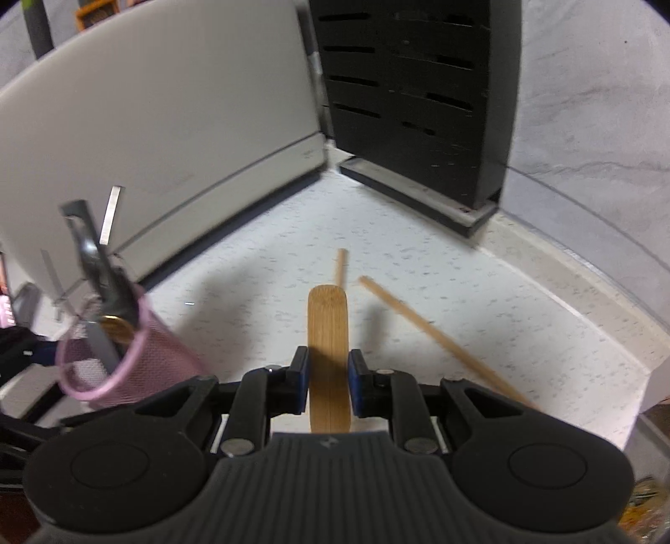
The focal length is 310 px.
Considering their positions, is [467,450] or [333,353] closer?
[467,450]

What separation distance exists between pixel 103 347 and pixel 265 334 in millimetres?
132

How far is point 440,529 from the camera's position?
3.3 cm

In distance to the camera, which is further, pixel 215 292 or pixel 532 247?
pixel 215 292

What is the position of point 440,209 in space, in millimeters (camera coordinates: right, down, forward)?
(91, -60, 243)

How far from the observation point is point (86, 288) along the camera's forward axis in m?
0.256

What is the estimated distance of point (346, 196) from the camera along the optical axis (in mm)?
359

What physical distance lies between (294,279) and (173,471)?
249mm

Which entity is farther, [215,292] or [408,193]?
[215,292]

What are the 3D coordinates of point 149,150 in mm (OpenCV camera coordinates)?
(-166, -121, 236)

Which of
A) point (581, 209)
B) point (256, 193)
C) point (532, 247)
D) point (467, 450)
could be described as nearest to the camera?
point (467, 450)

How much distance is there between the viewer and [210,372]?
23.9cm

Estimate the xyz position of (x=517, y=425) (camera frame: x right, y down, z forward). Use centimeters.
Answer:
(4.3, 3.3, 5.7)

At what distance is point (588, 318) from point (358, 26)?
0.988 ft

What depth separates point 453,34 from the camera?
0.426 ft

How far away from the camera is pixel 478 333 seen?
22.3 cm

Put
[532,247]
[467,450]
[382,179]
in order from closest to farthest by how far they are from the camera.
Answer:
[467,450]
[532,247]
[382,179]

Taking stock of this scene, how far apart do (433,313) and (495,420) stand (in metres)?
0.187

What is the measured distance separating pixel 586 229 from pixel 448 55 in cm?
16.5

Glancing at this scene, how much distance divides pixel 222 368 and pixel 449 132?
0.248 metres

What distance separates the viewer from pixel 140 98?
0.201 meters

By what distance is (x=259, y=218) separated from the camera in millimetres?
360

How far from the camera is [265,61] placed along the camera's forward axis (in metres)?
0.256
